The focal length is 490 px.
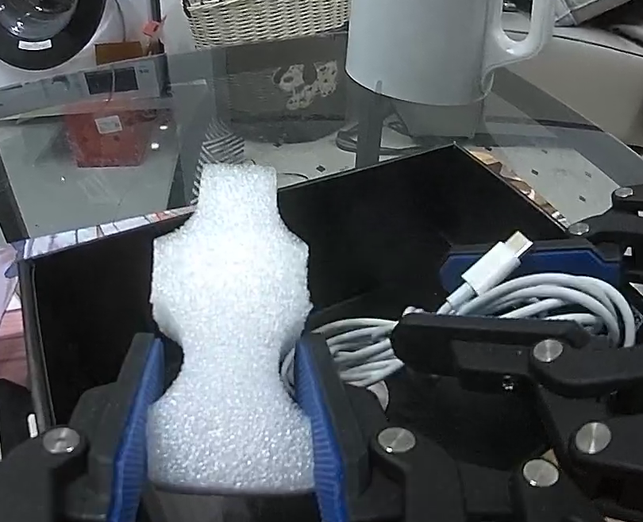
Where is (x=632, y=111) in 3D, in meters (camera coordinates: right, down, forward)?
(0.963, -0.413, 1.207)

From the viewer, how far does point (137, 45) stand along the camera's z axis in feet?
3.711

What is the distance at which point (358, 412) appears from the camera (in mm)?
94

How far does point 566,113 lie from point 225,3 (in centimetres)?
73.2

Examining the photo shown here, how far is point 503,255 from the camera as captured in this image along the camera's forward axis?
0.464ft

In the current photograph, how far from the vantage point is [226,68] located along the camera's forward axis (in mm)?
459

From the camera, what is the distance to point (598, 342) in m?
0.101

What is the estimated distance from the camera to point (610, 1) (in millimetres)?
1059

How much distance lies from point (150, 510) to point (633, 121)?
5.157 feet

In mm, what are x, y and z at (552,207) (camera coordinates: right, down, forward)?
(158, -33, 303)

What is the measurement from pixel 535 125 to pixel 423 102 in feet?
0.358

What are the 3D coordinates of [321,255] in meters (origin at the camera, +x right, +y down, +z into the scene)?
(0.000, -0.002, 0.195)

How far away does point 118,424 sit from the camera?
81 mm

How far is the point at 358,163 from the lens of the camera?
1.094 ft

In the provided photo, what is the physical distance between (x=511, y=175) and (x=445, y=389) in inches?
7.56

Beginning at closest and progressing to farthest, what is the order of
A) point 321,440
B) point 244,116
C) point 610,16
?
point 321,440
point 244,116
point 610,16

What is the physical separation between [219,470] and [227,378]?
0.068 feet

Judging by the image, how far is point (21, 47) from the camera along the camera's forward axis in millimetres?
1020

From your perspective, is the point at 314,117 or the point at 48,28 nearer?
the point at 314,117

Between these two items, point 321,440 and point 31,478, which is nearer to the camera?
point 31,478

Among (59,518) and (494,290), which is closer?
(59,518)

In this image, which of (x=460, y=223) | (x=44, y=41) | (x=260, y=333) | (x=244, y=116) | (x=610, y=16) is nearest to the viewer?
(x=260, y=333)

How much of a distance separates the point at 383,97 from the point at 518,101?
14.9 centimetres
